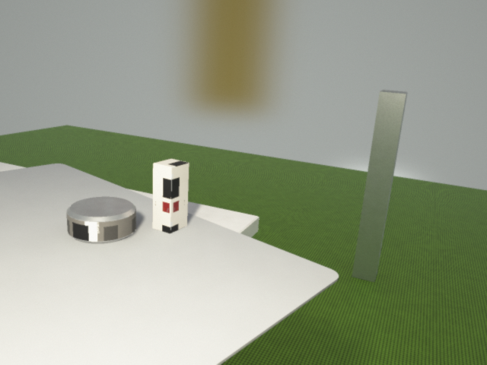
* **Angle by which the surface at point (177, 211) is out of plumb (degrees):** 0
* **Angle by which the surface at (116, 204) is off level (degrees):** 0
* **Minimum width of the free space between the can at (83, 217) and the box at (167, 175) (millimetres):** 22
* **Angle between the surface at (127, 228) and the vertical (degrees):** 0
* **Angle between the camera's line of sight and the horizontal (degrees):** 16
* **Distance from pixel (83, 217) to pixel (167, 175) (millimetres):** 113
